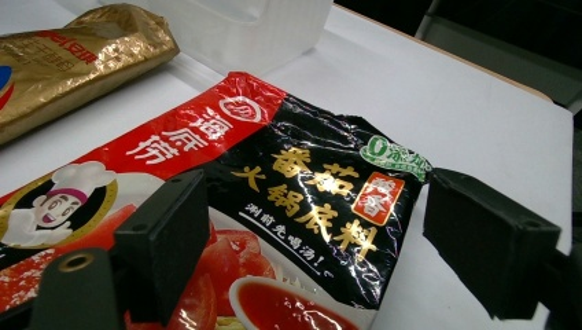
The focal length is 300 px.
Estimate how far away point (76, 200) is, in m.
0.110
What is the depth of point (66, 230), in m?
0.102
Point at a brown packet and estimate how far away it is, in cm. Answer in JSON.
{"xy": [65, 65], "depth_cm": 18.4}
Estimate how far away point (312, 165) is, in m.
0.164
